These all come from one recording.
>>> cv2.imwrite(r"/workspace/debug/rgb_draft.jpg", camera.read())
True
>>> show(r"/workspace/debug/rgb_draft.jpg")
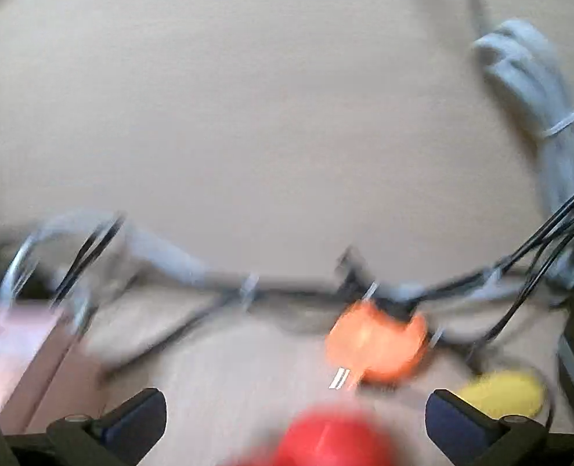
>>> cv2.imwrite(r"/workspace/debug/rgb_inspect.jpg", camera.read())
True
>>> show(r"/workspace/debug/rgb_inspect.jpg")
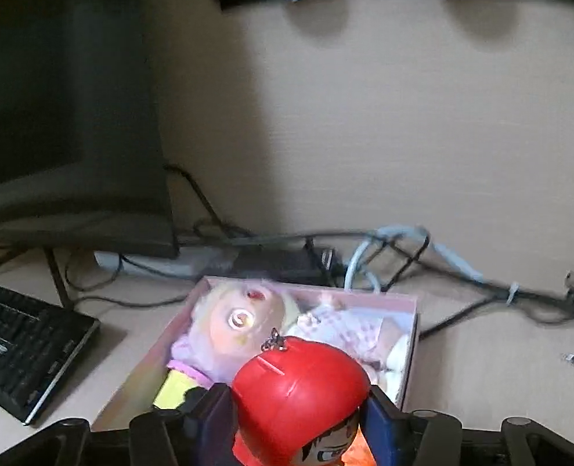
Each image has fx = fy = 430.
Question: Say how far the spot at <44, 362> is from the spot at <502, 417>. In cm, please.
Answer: Somewhere around 41.4 centimeters.

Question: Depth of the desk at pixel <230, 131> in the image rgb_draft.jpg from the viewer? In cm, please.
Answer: Somewhere near 26.3 centimeters.

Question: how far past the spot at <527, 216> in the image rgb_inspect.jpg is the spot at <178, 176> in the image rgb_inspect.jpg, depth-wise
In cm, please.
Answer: That's about 15.9 centimeters.

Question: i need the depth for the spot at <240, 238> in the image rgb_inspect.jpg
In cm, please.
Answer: Approximately 49.4 centimeters.

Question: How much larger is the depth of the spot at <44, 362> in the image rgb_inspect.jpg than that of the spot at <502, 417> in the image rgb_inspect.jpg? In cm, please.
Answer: That's about 7.6 centimeters.

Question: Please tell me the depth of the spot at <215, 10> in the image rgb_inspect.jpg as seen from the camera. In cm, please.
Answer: I'd say 40.0 centimeters.

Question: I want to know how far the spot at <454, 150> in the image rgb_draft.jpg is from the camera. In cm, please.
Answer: 25.0 centimeters from the camera.

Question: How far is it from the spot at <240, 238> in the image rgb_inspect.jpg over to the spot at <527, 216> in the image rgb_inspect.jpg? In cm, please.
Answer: Best guess: 31.0 centimeters.

